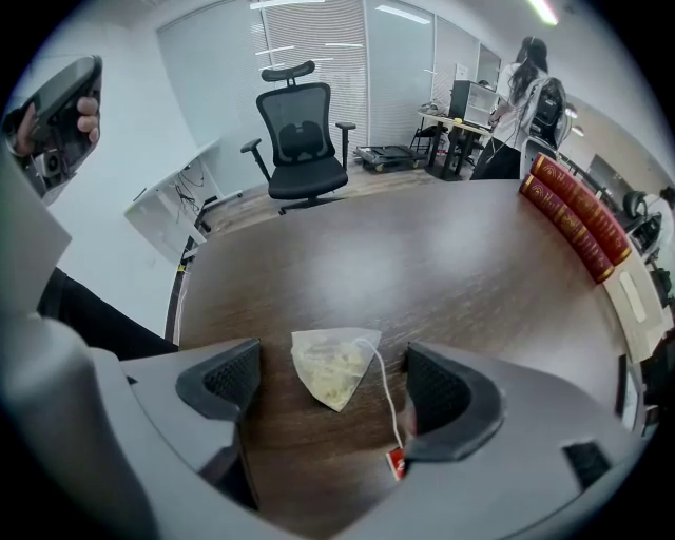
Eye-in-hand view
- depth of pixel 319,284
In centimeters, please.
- Maybe 13.6 cm.
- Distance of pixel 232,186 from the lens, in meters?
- It's 1.803 m away.
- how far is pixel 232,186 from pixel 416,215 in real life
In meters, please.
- Around 2.413 m.
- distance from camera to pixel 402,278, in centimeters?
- Roughly 13.1 cm.
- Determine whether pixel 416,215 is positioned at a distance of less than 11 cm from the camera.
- No.
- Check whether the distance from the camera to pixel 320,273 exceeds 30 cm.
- No.
